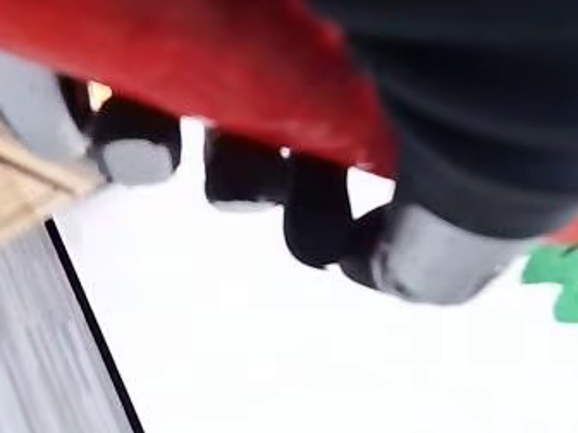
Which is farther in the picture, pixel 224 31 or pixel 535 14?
pixel 224 31

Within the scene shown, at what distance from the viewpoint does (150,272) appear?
4.985 ft

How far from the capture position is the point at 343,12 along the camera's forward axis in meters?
0.063

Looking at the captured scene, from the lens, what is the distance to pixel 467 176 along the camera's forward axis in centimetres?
7.2

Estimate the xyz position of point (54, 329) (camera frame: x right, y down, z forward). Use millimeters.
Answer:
(-634, 305, 1319)

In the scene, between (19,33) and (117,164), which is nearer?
(19,33)

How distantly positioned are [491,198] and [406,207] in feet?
0.053

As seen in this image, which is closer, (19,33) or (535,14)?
(535,14)

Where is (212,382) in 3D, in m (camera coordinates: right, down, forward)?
(-0.220, 0.479, 1.460)

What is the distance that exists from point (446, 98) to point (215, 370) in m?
1.491

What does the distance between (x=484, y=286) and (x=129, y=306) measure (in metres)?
1.514

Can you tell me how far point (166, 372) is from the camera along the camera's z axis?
146.8 cm

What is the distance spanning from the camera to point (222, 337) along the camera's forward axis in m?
1.482

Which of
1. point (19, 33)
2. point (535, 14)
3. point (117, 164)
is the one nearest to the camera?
point (535, 14)

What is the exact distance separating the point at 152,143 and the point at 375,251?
51 millimetres

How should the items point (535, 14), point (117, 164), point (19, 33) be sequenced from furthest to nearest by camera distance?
point (117, 164) > point (19, 33) > point (535, 14)

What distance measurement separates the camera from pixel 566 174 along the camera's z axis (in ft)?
0.229

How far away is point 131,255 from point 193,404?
47.9 cm

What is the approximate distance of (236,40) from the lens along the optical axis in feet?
0.255

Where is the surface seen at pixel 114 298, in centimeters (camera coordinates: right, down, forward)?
(-52.9, 24.8, 150.8)

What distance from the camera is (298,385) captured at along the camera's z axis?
4.749ft

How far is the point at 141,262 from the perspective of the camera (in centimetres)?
152.6
